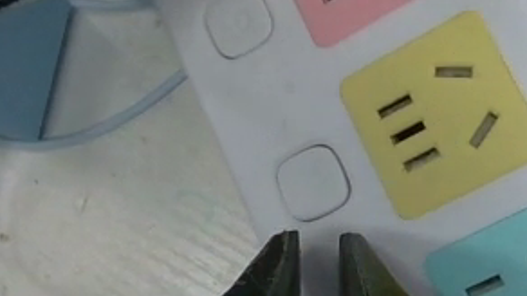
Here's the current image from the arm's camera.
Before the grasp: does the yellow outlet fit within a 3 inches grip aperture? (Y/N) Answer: Y
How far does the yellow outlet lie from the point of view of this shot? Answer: About 5.6 inches from the camera.
